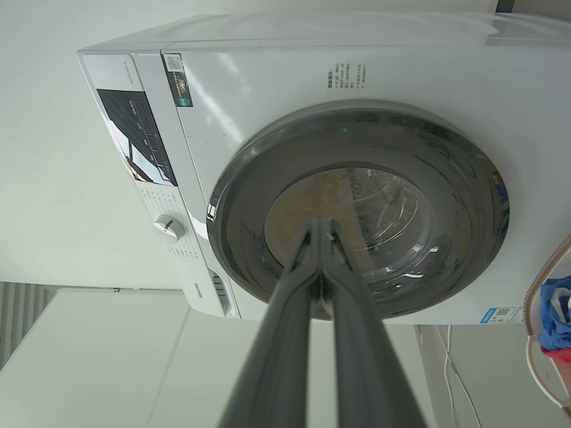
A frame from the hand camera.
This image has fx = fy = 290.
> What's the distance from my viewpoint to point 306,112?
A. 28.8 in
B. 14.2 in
B
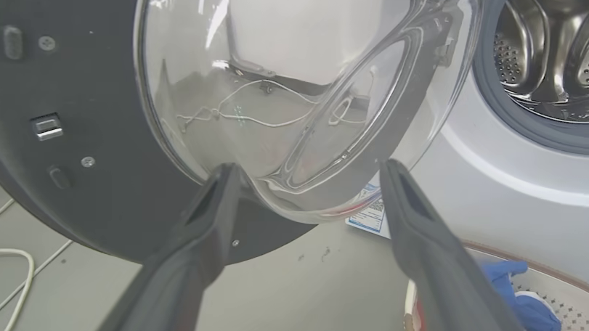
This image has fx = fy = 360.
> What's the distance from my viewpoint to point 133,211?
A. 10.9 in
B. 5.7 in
A
